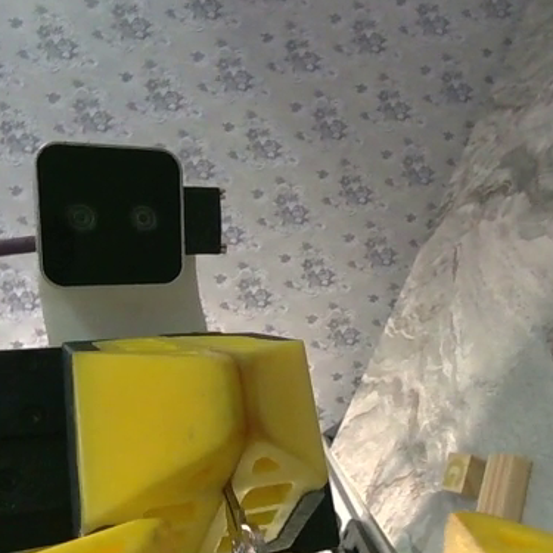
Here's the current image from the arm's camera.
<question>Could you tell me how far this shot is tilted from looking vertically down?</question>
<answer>82 deg</answer>
